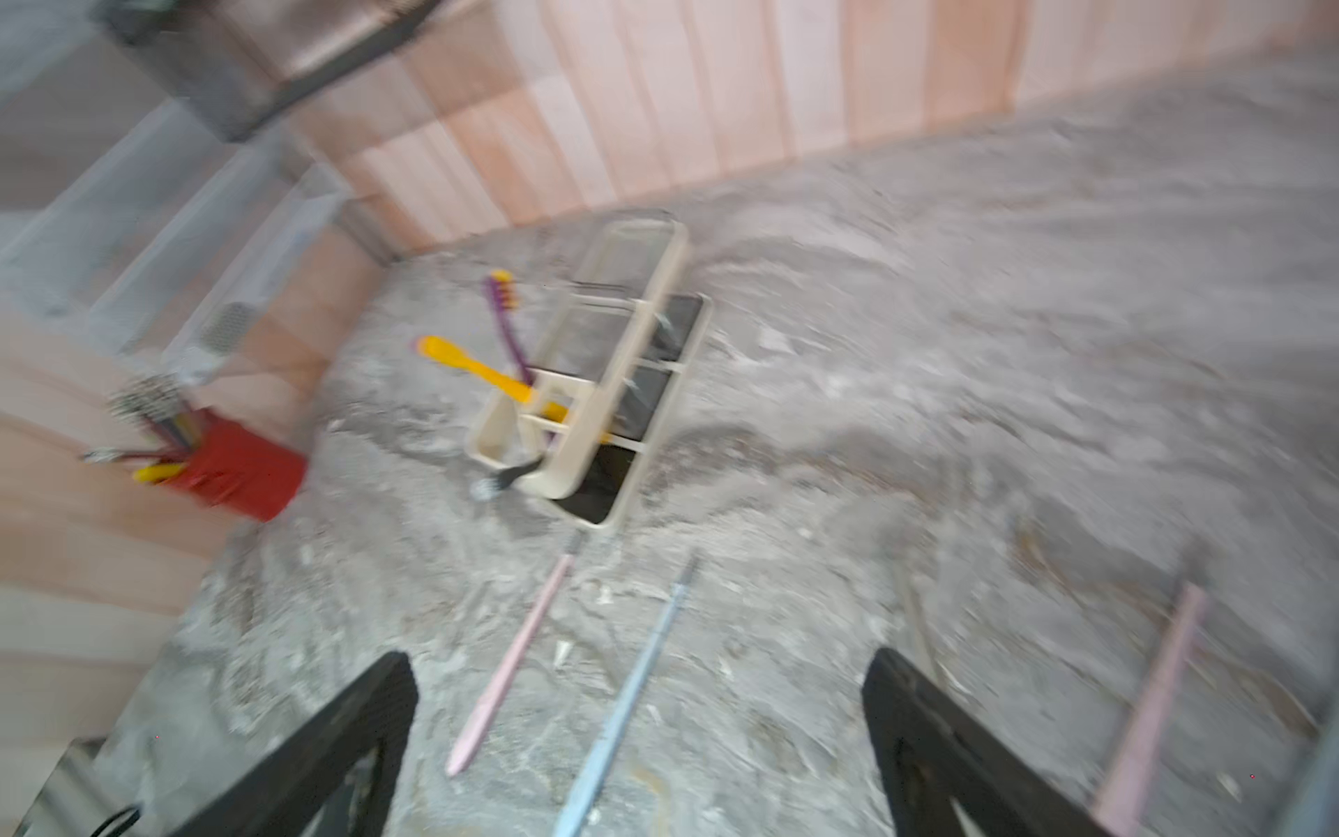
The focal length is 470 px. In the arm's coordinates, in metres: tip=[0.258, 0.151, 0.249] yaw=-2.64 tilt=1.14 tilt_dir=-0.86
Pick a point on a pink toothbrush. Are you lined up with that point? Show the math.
Pink toothbrush: at (508, 666)
Going straight down, the gripper lands at: (816, 745)
Gap right in the picture ≈ -0.228 m
Gap up in the picture ≈ 0.053 m
Picture right, in the arm's axes = (cos(yaw), sin(yaw)) = (cos(-2.64), sin(-2.64)) = (-0.877, -0.481)
Picture up, in the arm's axes = (-sin(yaw), cos(yaw)) = (0.481, -0.877)
Move = gap right × picture right + gap up × picture up = -0.228 × (-0.877, -0.481) + 0.053 × (0.481, -0.877) = (0.225, 0.063) m
Target = tip + move = (0.258, 0.151) + (0.225, 0.063) = (0.483, 0.214) m
Distance to move = √(0.225² + 0.063²) = 0.234 m
Lined up (within 0.02 m)? 0.234 ≥ 0.02, so no
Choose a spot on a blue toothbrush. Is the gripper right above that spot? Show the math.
Blue toothbrush: at (630, 695)
Going straight down, the gripper lands at: (816, 745)
Gap right in the picture ≈ -0.119 m
Gap up in the picture ≈ 0.030 m
Picture right, in the arm's axes = (cos(yaw), sin(yaw)) = (cos(-2.64), sin(-2.64)) = (-0.877, -0.481)
Picture up, in the arm's axes = (-sin(yaw), cos(yaw)) = (0.481, -0.877)
Move = gap right × picture right + gap up × picture up = -0.119 × (-0.877, -0.481) + 0.030 × (0.481, -0.877) = (0.119, 0.031) m
Target = tip + move = (0.258, 0.151) + (0.119, 0.031) = (0.377, 0.182) m
Distance to move = √(0.119² + 0.031²) = 0.123 m
Lined up (within 0.02 m)? 0.123 ≥ 0.02, so no
